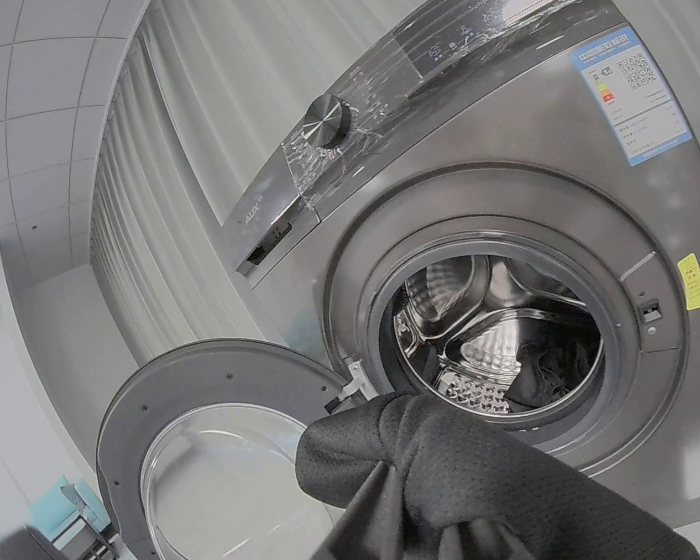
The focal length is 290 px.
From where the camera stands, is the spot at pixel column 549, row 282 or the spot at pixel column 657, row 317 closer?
For the spot at pixel column 549, row 282 versus the spot at pixel column 657, row 317, closer to the camera is the spot at pixel column 657, row 317.
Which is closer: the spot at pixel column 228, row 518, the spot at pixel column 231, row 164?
Comparing the spot at pixel column 228, row 518 and the spot at pixel column 231, row 164, the smaller distance from the camera belongs to the spot at pixel column 228, row 518.
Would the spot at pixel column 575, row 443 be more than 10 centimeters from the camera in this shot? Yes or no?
Yes.
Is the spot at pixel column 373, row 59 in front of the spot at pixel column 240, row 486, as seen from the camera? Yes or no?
Yes.
